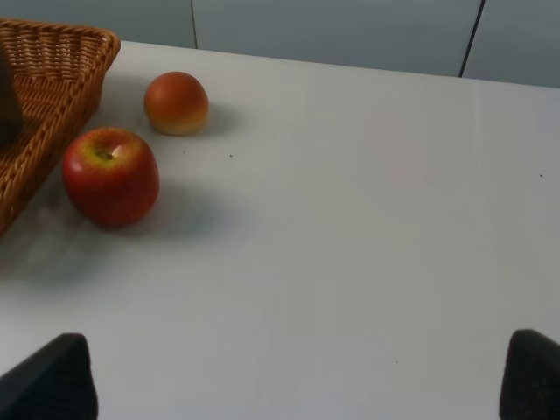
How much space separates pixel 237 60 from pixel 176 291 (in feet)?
1.19

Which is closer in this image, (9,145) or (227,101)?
(9,145)

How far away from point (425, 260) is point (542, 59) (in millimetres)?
449

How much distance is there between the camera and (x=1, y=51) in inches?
20.48

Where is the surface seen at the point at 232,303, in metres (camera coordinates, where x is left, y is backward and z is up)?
(0.040, -0.431, -0.074)

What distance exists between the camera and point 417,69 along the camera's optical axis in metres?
0.80

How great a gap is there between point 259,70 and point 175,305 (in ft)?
1.17

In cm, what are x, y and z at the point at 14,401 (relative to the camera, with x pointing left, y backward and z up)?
(4.6, -9.2, -3.2)

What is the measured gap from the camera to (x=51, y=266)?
1.466ft

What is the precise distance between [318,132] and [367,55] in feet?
0.89

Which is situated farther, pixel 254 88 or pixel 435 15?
pixel 435 15

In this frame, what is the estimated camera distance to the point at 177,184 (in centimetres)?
52.3

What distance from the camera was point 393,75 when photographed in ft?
2.22

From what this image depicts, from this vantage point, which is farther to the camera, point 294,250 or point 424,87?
point 424,87

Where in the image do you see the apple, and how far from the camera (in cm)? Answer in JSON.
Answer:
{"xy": [110, 178], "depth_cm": 44.0}

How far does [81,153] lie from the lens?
0.44 metres

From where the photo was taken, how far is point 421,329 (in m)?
0.42

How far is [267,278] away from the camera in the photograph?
44.9cm
